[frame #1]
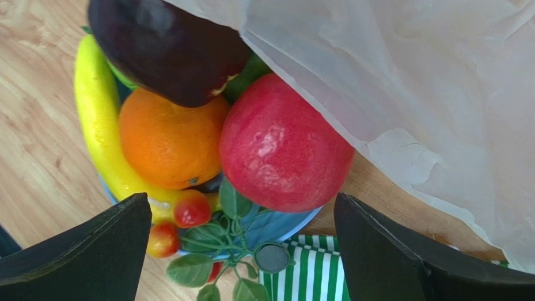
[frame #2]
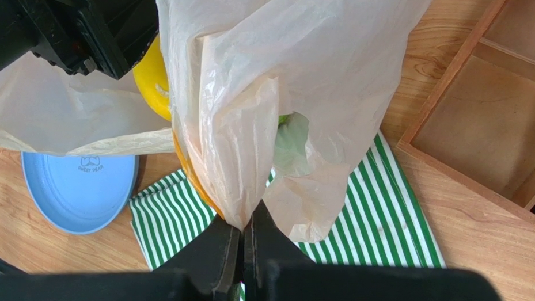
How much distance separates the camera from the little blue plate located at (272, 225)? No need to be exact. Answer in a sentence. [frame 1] I'd say 25 centimeters.
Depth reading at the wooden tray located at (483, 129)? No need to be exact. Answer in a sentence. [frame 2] The wooden tray located at (483, 129) sits about 30 centimeters away.
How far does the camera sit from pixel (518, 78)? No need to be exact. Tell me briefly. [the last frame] Maybe 29 centimeters.
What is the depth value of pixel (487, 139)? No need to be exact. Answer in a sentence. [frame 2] I'd say 30 centimeters.
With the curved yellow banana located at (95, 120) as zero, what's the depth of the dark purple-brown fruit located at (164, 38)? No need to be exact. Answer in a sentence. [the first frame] I'd say -8 centimeters.
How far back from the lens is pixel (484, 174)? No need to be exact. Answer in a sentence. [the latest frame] Pixel (484, 174) sits about 30 centimeters away.
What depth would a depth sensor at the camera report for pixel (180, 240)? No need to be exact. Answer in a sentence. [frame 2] I'd estimate 40 centimeters.
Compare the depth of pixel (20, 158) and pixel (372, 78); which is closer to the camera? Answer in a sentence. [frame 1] That would be pixel (372, 78).
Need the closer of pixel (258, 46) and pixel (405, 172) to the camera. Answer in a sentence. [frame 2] Pixel (258, 46) is closest.
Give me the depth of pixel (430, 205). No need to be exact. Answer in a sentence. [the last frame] It's about 31 centimeters away.
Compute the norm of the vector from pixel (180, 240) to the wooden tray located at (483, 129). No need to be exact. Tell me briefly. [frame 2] Looks like 30 centimeters.
